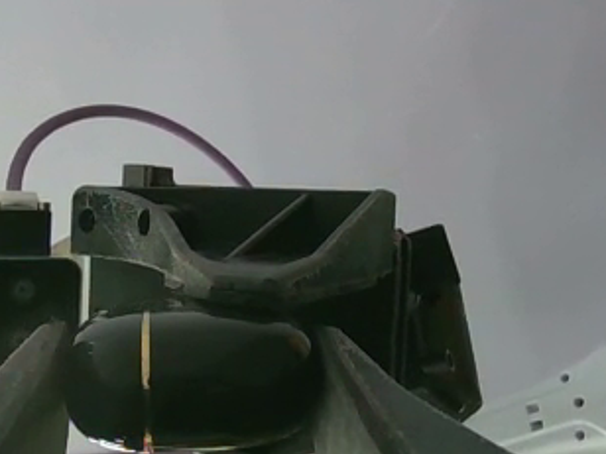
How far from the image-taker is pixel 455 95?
0.714 m

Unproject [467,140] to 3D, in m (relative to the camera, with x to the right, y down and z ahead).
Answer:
(0.148, -0.079, 0.727)

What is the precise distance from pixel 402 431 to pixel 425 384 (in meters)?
0.239

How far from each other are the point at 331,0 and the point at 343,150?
137 millimetres

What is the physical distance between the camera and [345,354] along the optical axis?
0.398 ft

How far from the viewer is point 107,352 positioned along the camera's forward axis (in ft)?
0.414

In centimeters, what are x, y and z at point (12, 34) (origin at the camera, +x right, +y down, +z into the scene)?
(-28.0, -18.6, 71.3)

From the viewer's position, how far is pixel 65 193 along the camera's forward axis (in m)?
0.762

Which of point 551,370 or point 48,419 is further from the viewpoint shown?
point 551,370

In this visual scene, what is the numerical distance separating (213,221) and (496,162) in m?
0.547

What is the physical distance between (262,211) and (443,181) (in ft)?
1.762

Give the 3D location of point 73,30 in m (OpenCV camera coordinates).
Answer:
(-0.217, -0.187, 0.709)

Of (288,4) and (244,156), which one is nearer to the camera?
(288,4)

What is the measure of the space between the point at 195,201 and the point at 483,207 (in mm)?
554

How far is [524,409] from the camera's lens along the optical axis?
0.490m

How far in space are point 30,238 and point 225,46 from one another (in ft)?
1.556

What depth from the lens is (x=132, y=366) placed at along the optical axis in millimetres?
125

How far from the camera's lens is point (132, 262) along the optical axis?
0.238 metres

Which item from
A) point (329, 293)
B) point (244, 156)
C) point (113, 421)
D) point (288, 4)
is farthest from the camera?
point (244, 156)

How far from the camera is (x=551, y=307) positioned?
777mm

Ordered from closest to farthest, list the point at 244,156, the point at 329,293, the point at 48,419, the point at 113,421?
the point at 48,419, the point at 113,421, the point at 329,293, the point at 244,156

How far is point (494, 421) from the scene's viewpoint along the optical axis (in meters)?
0.504

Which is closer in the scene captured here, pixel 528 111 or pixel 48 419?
pixel 48 419
